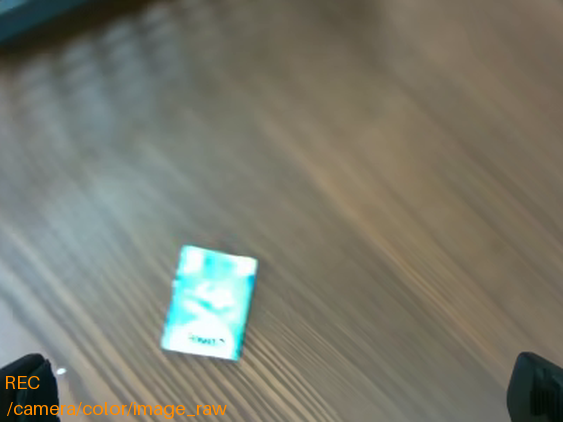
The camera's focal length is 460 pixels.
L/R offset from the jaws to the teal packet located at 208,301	53mm to the left
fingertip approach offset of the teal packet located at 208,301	194mm
